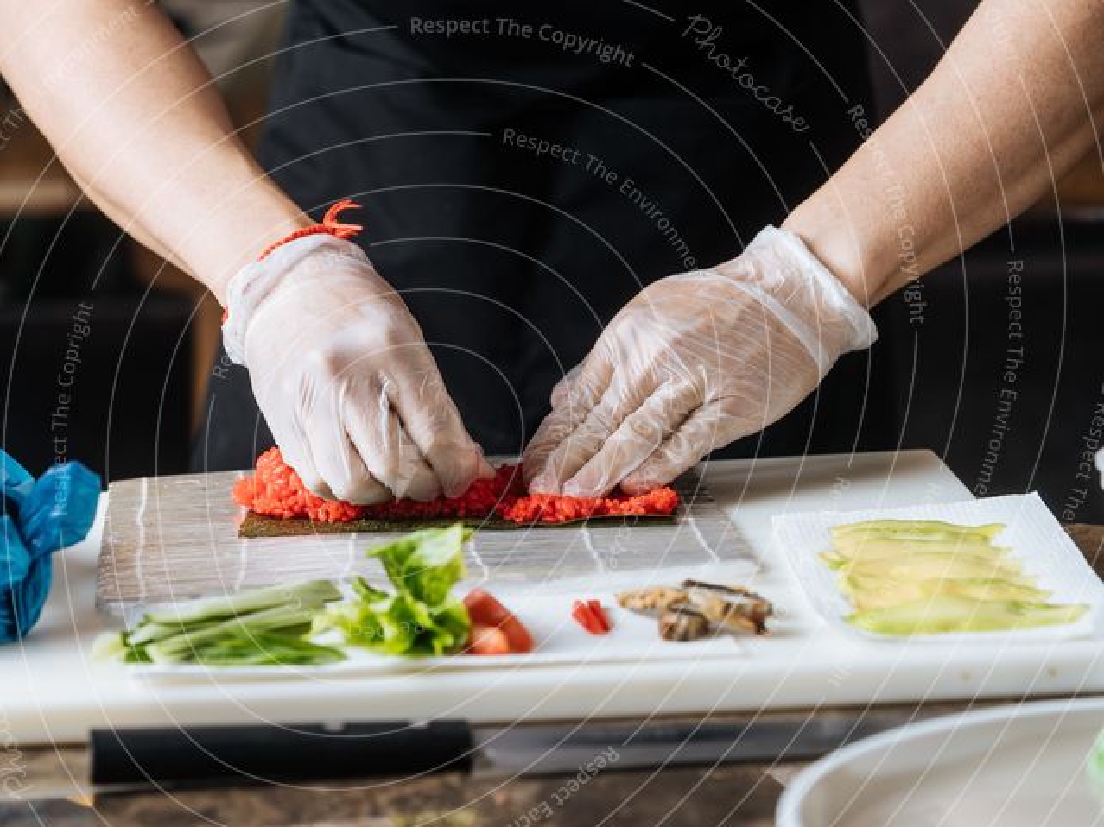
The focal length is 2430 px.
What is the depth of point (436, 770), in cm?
86.9
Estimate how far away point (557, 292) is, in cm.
124.7
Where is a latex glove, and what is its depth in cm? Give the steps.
Location: (697, 368)
Edge pixels: (527, 475), (835, 278)
Size in the image = sqrt((835 - 527)^2 + (475 - 278)^2) = 366 px
True size ≈ 17.1 cm
Distance from the camera = focal length * true size / size in the image = 2430 * 17.1 / 366 = 113.5 cm
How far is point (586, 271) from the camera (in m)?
1.243
